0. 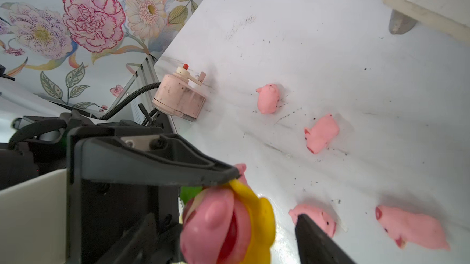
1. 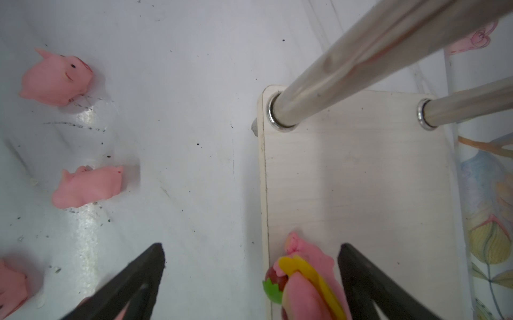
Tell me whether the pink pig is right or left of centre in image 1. left
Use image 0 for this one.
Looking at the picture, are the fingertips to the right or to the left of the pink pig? left
